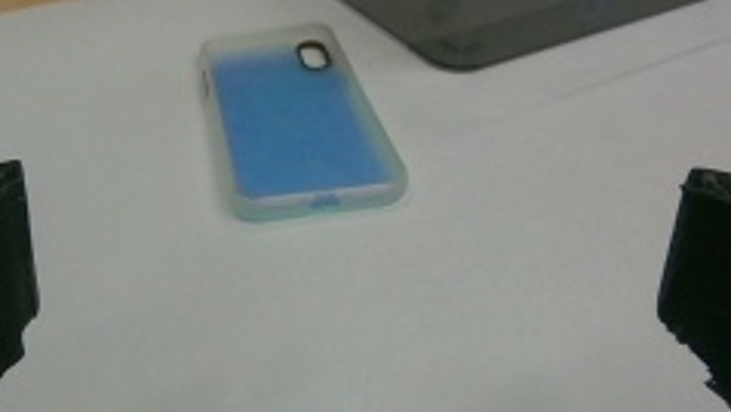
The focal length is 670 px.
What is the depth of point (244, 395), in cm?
20.6
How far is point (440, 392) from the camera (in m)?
0.205
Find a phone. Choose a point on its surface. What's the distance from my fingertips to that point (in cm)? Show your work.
Where the fingertips would meet: at (342, 213), depth ≈ 11.4 cm
Phone: at (299, 124), depth ≈ 31.7 cm
Forward = object depth - fingertip depth = 31.7 - 11.4 = 20.3 cm
Right of the fingertips ≈ -0.3 cm
Down from the fingertips ≈ -2.9 cm
Distance = sqrt(forward^2 + right^2 + down^2) = sqrt(20.3^2 + (-0.3)^2 + (-2.9)^2) = 20.5 cm
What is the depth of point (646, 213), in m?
0.267
